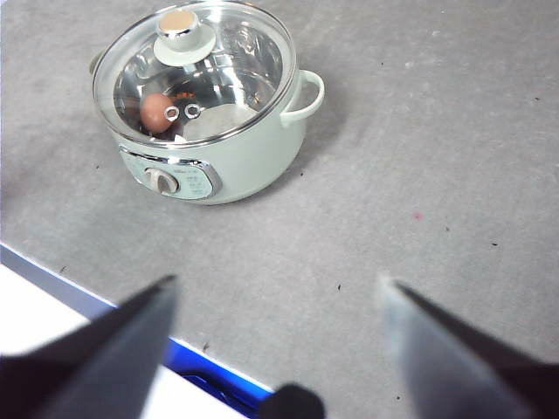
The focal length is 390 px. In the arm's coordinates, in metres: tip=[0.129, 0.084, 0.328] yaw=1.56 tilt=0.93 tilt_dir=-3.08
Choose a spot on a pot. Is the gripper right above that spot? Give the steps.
Pot: at (237, 167)
Going straight down, the gripper lands at: (312, 406)
Gap right in the image ≈ -0.077 m
Gap up in the image ≈ 0.232 m
Image right, in the arm's axes = (cos(yaw), sin(yaw)) = (cos(1.56), sin(1.56)) = (0.011, 1.000)
Image up, in the arm's axes = (-sin(yaw), cos(yaw)) = (-1.000, 0.011)
Move = gap right × image right + gap up × image up = -0.077 × (0.011, 1.000) + 0.232 × (-1.000, 0.011) = (-0.233, -0.074) m
Goal = tip + move = (0.129, 0.084) + (-0.233, -0.074) = (-0.104, 0.010) m
Distance to move = √((-0.233)² + (-0.074)²) = 0.244 m
Lined up (within 0.02 m)? 0.244 ≥ 0.02, so no
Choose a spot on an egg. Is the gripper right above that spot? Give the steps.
Egg: at (155, 113)
Going straight down, the gripper lands at: (312, 406)
Gap right in the image ≈ -0.184 m
Gap up in the image ≈ 0.321 m
Image right, in the arm's axes = (cos(yaw), sin(yaw)) = (cos(1.56), sin(1.56)) = (0.011, 1.000)
Image up, in the arm's axes = (-sin(yaw), cos(yaw)) = (-1.000, 0.011)
Move = gap right × image right + gap up × image up = -0.184 × (0.011, 1.000) + 0.321 × (-1.000, 0.011) = (-0.323, -0.180) m
Goal = tip + move = (0.129, 0.084) + (-0.323, -0.180) = (-0.194, -0.096) m
Distance to move = √((-0.323)² + (-0.180)²) = 0.370 m
Lined up (within 0.02 m)? 0.370 ≥ 0.02, so no
